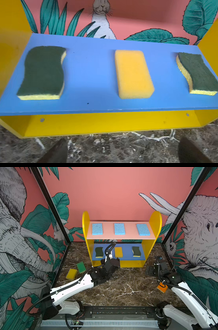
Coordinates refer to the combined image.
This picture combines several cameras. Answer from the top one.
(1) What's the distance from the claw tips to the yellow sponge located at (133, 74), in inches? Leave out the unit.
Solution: 7.8
